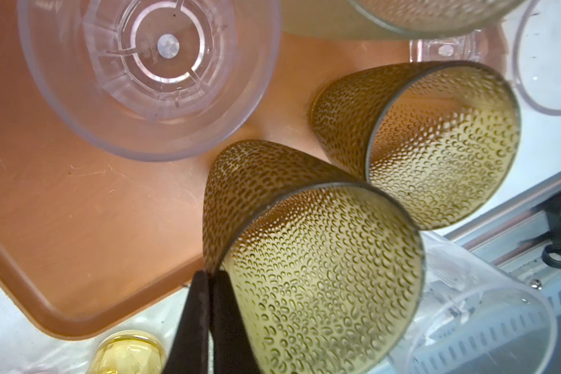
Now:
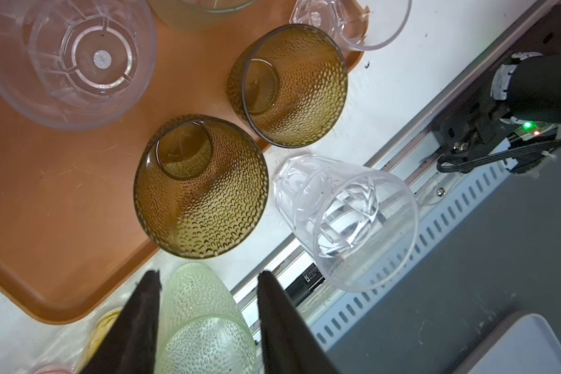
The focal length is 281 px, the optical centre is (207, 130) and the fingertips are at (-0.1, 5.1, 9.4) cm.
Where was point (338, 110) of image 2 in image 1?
[489, 191]
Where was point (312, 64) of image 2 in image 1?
[446, 111]
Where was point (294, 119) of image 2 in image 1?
[394, 172]
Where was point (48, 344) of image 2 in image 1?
[47, 351]
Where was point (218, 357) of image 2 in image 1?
out of view
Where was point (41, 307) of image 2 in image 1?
[46, 315]
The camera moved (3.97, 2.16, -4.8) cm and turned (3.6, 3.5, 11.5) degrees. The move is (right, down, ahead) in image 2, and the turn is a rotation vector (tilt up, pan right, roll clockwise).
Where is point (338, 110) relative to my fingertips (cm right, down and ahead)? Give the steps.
In image 1: (489, 191)
Lens distortion: small
Corrected for the turn = (489, 191) rotated by (-3.6, -3.5, -11.5) degrees = (467, 152)
Shift in x = 467 - 338 = 129 px
Pixels from centre = 467 - 207 = 260 px
Depth = (focal length * move right - pixels from centre * move ahead) / shift = (281 * 3.97 - 260 * (-4.8)) / 129 = (1115.57 - (-1248)) / 129 = 2363.57 / 129 = 18.3 cm
Right of the camera = (x - centre x) * depth / focal length = (338 - 207) * 18.3 / 281 = 8.5 cm
Down from the camera = (y - centre y) * depth / focal length = (110 - 130) * 18.3 / 281 = -1.3 cm
From the fingertips = (right, down, depth) - fingertips = (8.5, -1.3, 18.3) - (-0.1, 5.1, 9.4) = (8.6, -6.4, 8.9) cm
Would the fingertips close on that exact spot? no
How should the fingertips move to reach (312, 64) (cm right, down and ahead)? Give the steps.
In image 1: (446, 111)
Lens distortion: small
Corrected for the turn = (446, 111) rotated by (-3.6, -3.5, -11.5) degrees = (410, 86)
Shift in x = 410 - 312 = 98 px
Pixels from centre = 410 - 207 = 203 px
Depth = (focal length * move right - pixels from centre * move ahead) / shift = (281 * 3.97 - 203 * (-4.8)) / 98 = (1115.57 - (-974.4)) / 98 = 2089.97 / 98 = 21.3 cm
Right of the camera ~ 7.9 cm
Down from the camera ~ -4.7 cm
From the fingertips = (right, down, depth) - fingertips = (7.9, -4.7, 21.3) - (-0.1, 5.1, 9.4) = (8.0, -9.8, 11.9) cm
Would the fingertips close on that exact spot? no
